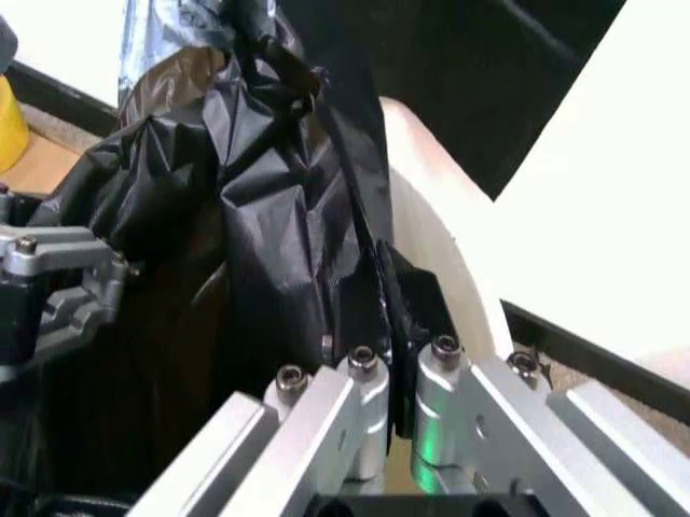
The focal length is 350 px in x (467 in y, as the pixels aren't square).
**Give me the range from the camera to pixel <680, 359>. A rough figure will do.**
50 centimeters or so.

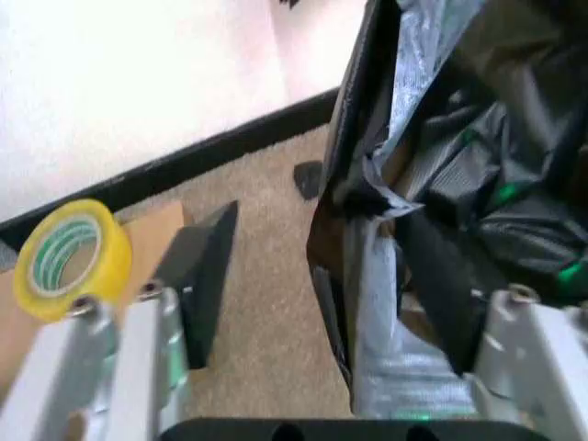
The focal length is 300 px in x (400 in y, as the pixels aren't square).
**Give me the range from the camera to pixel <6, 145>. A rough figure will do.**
39 centimeters or so.

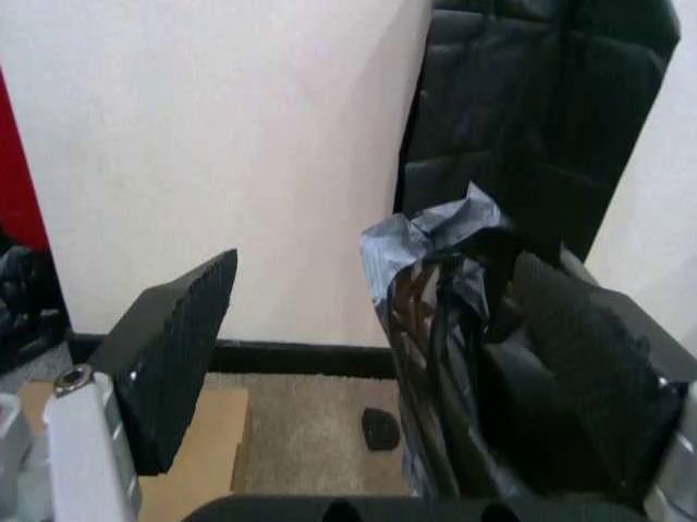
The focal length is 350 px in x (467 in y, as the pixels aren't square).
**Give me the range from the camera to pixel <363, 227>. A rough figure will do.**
52 centimeters or so.

